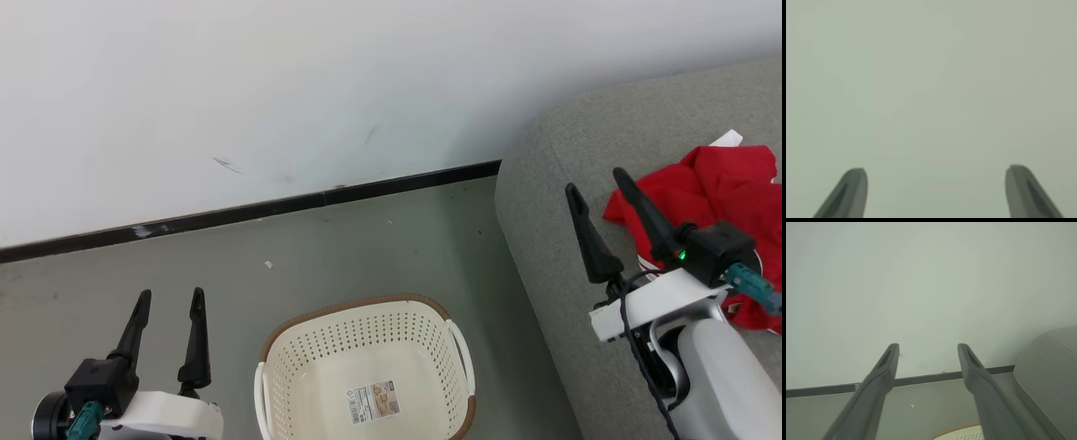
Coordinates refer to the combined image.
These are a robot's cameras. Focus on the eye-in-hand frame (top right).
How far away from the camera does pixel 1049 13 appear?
17.10 inches

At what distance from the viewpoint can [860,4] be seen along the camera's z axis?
47.1 centimetres

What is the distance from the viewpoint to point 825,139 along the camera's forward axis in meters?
0.543

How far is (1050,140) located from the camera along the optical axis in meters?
0.479

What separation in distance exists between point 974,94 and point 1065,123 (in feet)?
0.406

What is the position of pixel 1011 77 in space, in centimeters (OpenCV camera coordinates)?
(10.1, -3.8, 46.4)

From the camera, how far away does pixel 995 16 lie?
0.446 m

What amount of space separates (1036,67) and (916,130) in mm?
181

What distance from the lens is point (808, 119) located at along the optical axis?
53.7 cm

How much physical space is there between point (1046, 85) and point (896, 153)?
0.755 feet

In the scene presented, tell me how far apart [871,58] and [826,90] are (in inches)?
3.41

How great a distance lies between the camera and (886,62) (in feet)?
1.601

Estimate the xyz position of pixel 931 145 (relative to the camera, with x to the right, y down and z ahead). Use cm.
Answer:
(0.0, 5.4, 51.4)

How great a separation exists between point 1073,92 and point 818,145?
37.7 centimetres

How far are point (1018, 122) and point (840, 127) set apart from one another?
0.259 meters

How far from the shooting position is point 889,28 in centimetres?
47.3

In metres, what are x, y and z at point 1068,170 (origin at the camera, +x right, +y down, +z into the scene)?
(0.189, 0.085, 0.487)

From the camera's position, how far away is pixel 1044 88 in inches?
18.15
